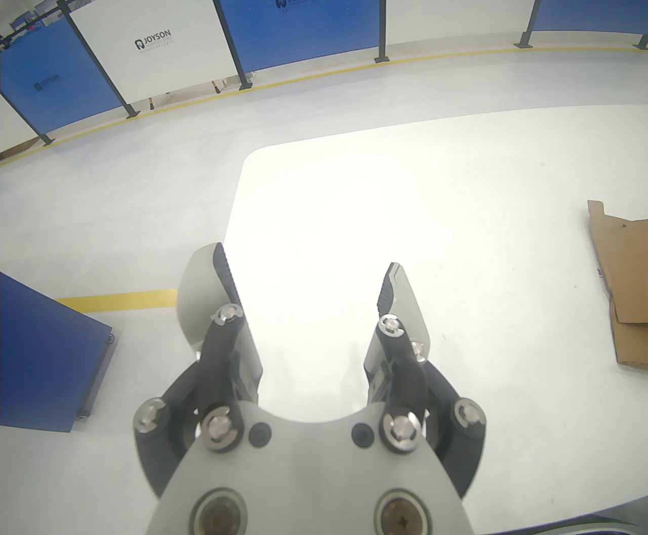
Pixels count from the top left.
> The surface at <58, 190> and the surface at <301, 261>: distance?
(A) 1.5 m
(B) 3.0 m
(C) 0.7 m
B
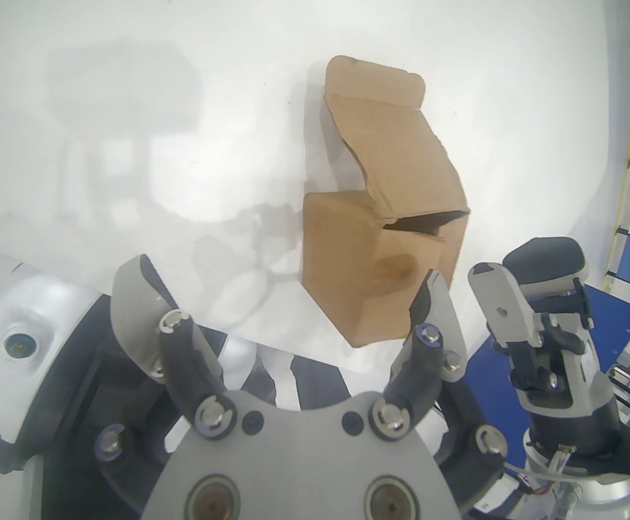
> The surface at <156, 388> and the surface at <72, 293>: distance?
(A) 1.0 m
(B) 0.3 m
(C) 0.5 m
C
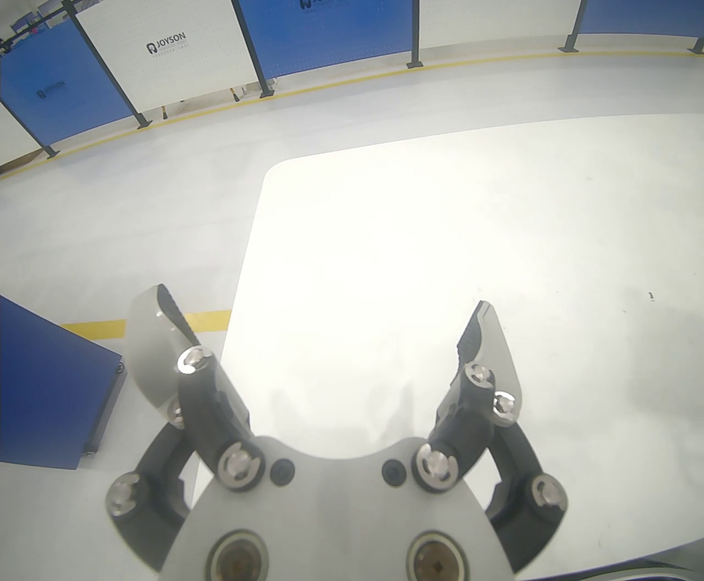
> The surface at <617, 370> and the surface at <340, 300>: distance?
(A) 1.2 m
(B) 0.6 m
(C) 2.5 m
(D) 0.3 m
D
